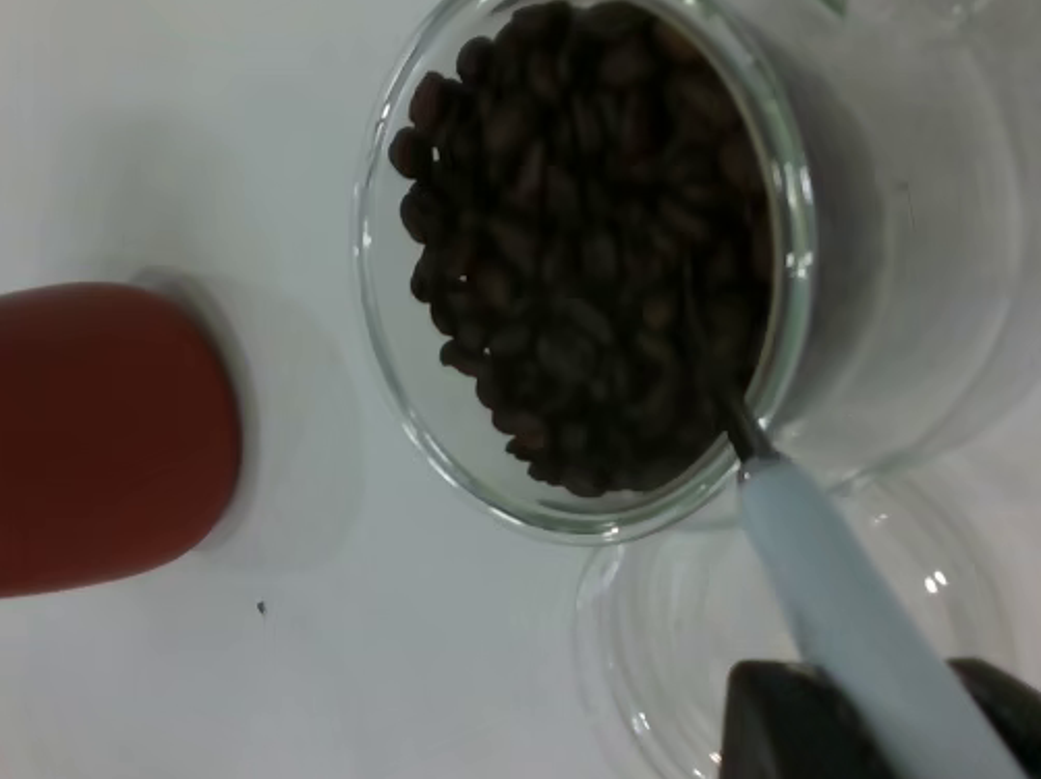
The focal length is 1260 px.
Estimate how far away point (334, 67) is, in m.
0.332
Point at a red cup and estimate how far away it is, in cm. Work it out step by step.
Location: (52, 427)
Endpoints: (27, 290), (76, 585)
Apparent span = sqrt((76 - 27)^2 + (585 - 290)^2) = 299 px
Real span ≈ 8.9 cm
Distance = focal length * real span / apparent span = 1260 * 8.9 / 299 = 37.5 cm
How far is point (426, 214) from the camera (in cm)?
21.8
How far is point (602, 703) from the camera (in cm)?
30.1
